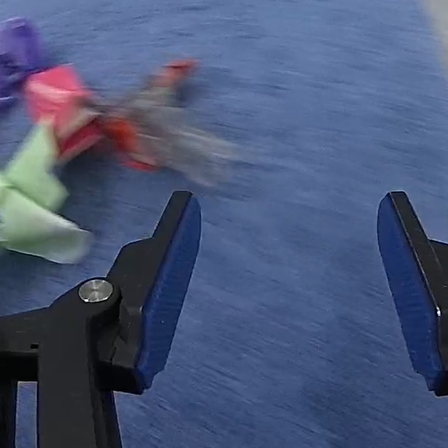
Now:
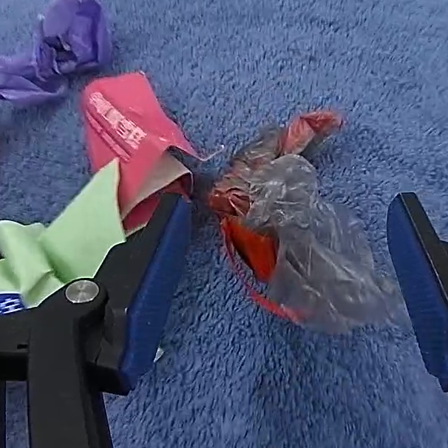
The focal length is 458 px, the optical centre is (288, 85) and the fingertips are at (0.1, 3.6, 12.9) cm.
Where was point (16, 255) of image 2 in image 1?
out of view
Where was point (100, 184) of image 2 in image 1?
[43, 135]
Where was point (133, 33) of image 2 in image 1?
[61, 47]
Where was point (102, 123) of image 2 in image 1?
[41, 99]
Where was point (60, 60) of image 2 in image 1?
[10, 73]
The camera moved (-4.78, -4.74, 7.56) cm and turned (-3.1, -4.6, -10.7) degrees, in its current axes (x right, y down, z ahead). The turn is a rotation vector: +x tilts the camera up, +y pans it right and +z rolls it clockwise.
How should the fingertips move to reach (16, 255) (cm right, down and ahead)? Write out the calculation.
Same point in image 1: out of view, so can't triangulate
Estimated depth ~ 12.6 cm
Right of the camera ~ -9.1 cm
Down from the camera ~ 5.7 cm
Offset = (right, down, depth) - fingertips = (-9.1, 5.7, 12.6) - (0.1, 3.6, 12.9) = (-9.2, 2.1, -0.3) cm
Between the fingers? no
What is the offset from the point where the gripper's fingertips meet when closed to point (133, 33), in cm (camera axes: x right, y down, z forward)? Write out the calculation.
Same point in image 1: (61, 47)
Lens distortion: too large to triangulate
Estimated depth ~ 26.4 cm
Right of the camera ~ -9.3 cm
Down from the camera ~ -3.1 cm
Offset = (right, down, depth) - fingertips = (-9.3, -3.1, 26.4) - (0.1, 3.6, 12.9) = (-9.4, -6.7, 13.5) cm
Between the fingers? no
